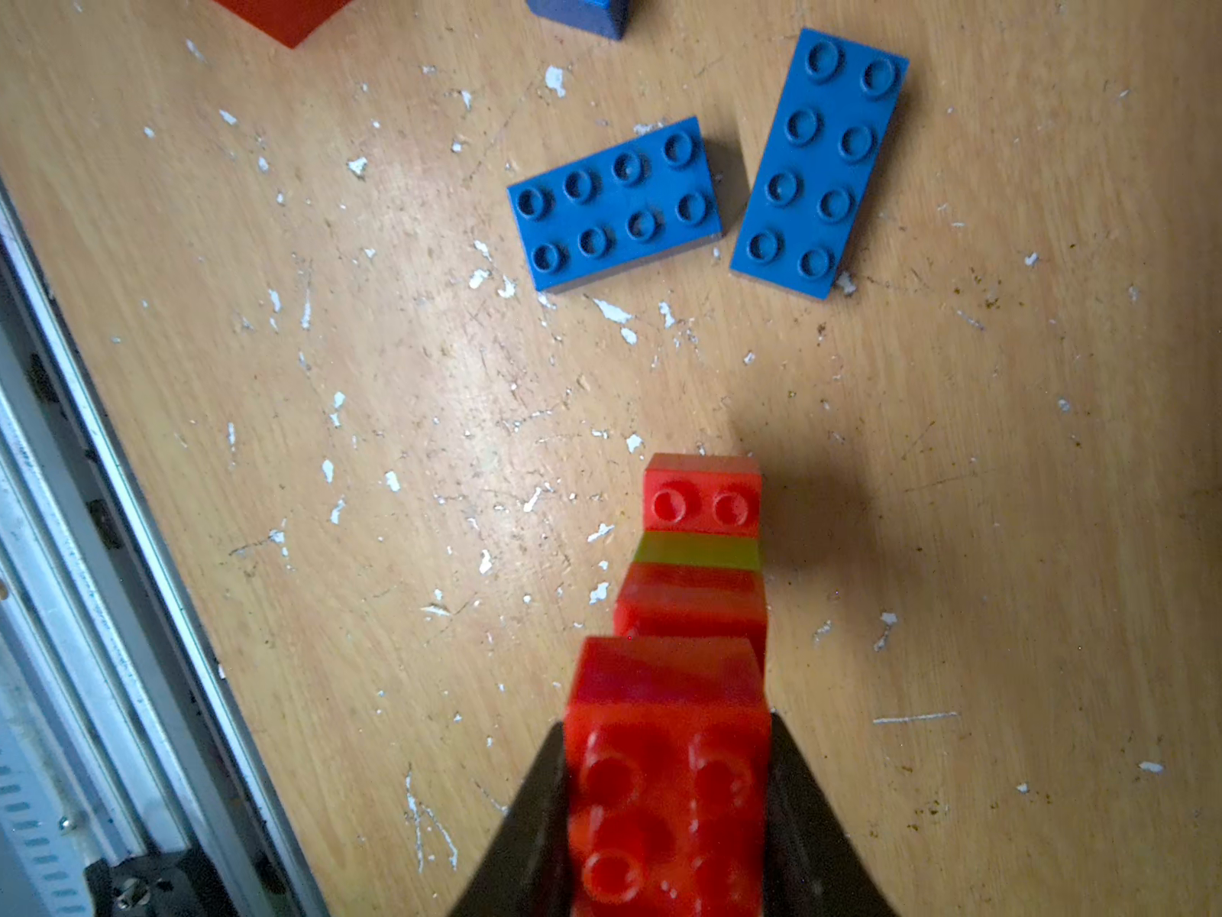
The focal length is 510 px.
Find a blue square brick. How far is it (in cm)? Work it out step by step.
Pixel: (840, 93)
Opposite edges: (765, 147), (867, 180)
Size in pixels = sqrt((867 - 765)^2 + (180 - 147)^2) = 107 px
Actual size ≈ 3.1 cm
Depth = focal length * actual size / size in pixels = 510 * 3.1 / 107 = 14.8 cm
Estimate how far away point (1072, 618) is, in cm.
18.6
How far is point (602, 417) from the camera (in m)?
0.19
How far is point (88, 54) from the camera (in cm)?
19.4
